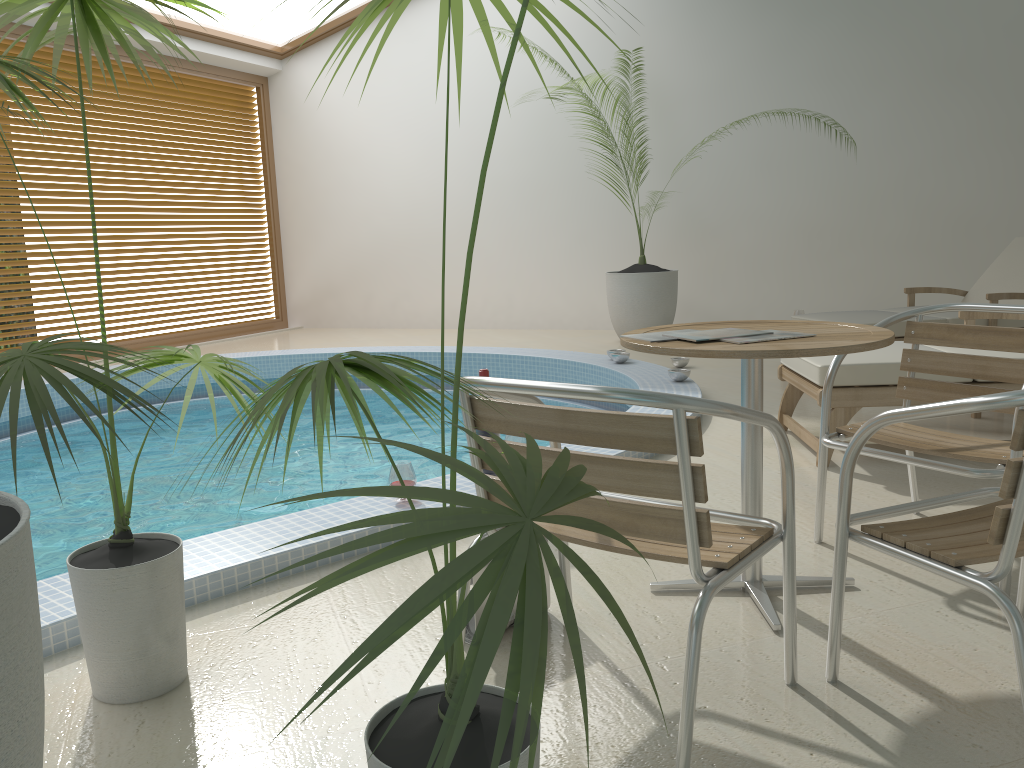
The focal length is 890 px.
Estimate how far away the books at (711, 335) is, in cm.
232.2
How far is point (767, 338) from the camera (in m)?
2.276
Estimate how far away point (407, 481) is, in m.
3.151
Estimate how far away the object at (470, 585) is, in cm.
229.9
